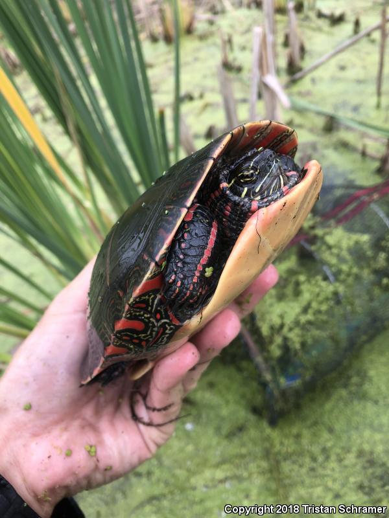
> How far into the scene is the turtle shell, counting from the camera (metres)?
about 0.201 m
> Depth reading at the surface at (310,403) (metres)?
about 0.294 m
> depth of the surface at (12,172)
(in metres)
about 0.246 m
> Depth to the surface at (61,386), please. (in metres)
about 0.255 m
> Please compute the straight-line distance between the surface at (12,172) and the turtle shell seen at (156,237). (in metres)
about 0.094 m
